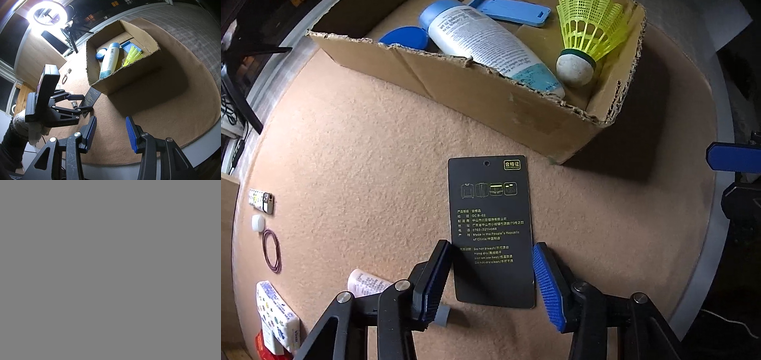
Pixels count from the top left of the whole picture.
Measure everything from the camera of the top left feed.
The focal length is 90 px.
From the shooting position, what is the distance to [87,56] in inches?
9.03

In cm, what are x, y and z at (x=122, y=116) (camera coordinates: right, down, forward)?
(2.6, 4.3, 18.1)

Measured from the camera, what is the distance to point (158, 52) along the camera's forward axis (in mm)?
117

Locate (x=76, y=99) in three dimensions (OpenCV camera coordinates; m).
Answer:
(-0.105, 0.010, 0.250)

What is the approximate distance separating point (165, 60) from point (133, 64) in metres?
0.107

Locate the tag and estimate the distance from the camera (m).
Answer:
(91,97), 0.248 m

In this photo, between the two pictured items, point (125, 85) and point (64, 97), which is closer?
point (125, 85)

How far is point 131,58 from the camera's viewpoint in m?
0.154

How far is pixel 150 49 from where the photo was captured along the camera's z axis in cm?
17.4

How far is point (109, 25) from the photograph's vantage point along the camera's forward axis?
0.253 meters

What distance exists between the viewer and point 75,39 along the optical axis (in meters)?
0.516

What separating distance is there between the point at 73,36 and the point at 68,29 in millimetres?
146

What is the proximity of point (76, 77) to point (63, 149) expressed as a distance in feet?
1.049

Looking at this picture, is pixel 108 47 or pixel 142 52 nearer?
pixel 142 52

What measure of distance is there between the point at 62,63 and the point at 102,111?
0.522 m

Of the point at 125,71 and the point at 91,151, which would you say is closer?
the point at 125,71

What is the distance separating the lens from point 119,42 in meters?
0.262

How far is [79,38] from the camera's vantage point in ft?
1.670
